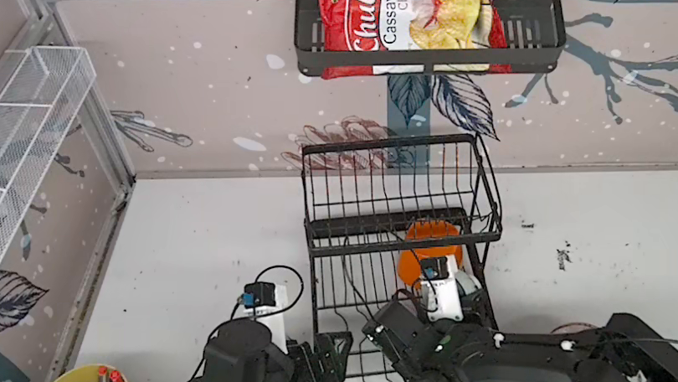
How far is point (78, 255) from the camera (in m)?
1.160
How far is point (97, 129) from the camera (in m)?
1.158
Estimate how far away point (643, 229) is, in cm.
116.2
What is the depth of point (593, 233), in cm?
114.6
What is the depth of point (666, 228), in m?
1.156
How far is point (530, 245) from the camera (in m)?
1.120
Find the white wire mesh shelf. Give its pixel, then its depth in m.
(33, 103), 0.902 m
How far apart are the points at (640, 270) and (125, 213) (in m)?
0.979
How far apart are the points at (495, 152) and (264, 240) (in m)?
0.499
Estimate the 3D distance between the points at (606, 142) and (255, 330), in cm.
86.3
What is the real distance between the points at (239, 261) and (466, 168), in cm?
44.6
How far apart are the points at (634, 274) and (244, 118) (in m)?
0.778
